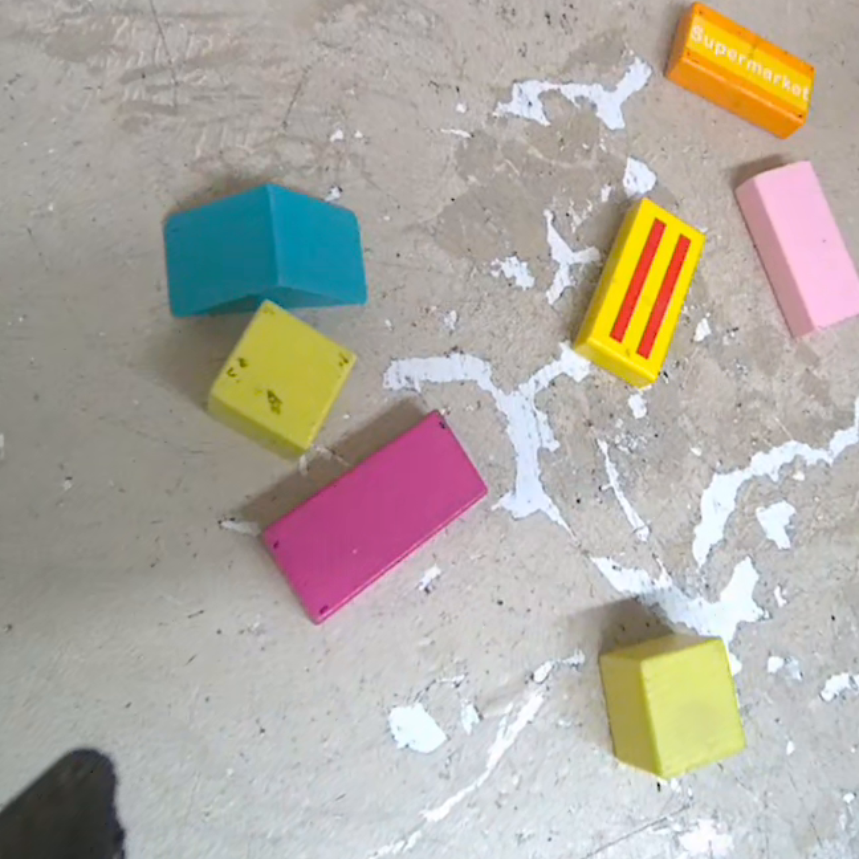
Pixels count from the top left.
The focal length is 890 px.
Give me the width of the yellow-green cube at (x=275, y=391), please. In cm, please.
3.0
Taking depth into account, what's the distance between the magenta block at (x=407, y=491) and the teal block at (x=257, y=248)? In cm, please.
7.8
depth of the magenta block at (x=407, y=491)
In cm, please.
26.3
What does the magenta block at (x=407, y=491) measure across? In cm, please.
2.9
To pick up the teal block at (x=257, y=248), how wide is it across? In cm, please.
3.1
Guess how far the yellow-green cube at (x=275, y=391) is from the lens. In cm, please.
24.2
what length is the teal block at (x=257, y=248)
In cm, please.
5.7
